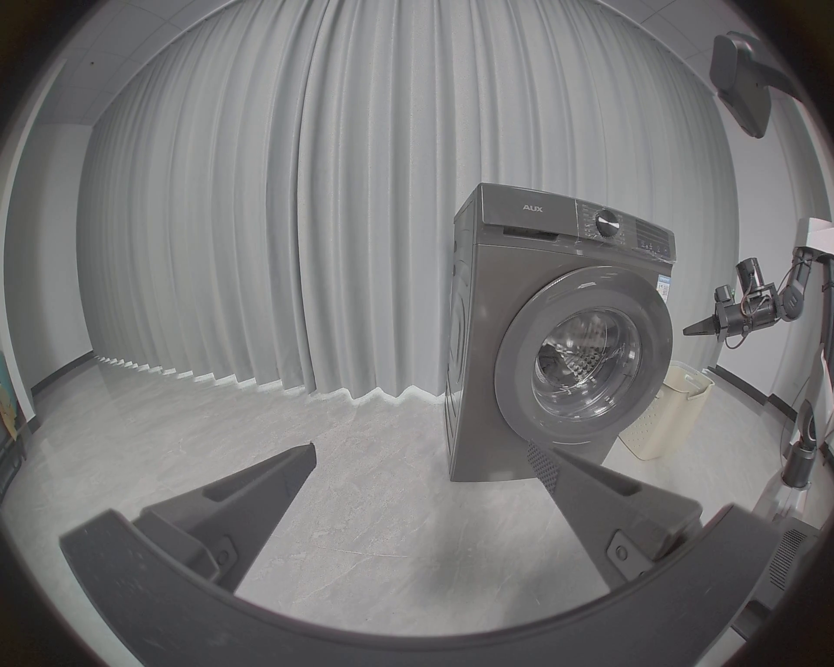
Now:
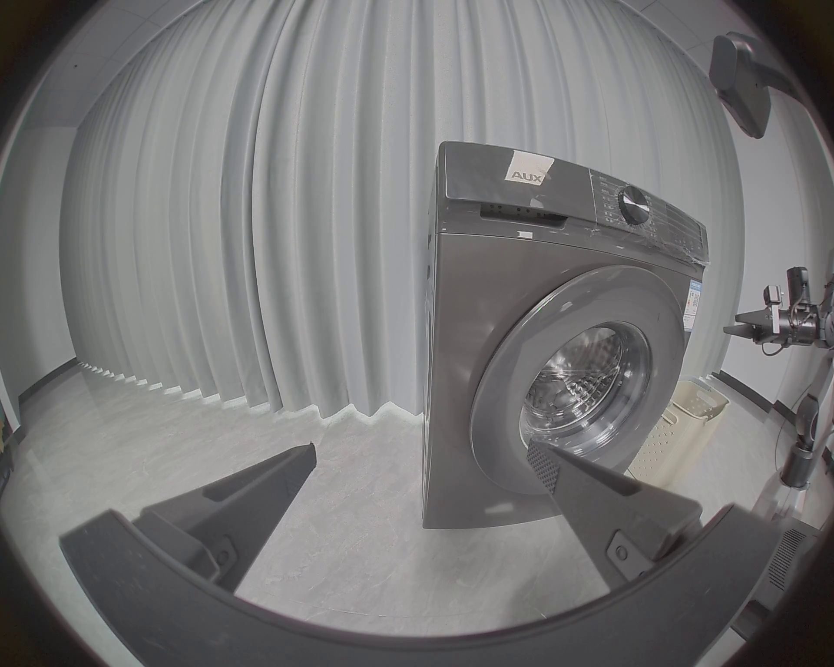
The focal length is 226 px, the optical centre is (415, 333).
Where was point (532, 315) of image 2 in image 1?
[535, 297]
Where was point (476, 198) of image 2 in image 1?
[501, 223]
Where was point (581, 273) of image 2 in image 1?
[569, 270]
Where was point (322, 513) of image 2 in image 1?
[361, 474]
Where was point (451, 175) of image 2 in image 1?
[487, 208]
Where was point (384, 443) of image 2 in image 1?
[411, 418]
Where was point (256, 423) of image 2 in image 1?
[292, 403]
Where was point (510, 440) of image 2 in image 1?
[523, 390]
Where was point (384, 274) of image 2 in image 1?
[413, 272]
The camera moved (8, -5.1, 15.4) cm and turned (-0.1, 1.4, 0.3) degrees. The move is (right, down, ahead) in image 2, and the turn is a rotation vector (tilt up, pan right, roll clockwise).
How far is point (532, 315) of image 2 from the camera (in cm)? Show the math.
Same point in image 1: (535, 297)
Lens distortion: too large to triangulate
Depth by eye ≈ 27.8 cm
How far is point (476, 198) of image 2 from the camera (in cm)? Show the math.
Same point in image 1: (501, 223)
Lens distortion: too large to triangulate
Depth by eye ≈ 23.9 cm
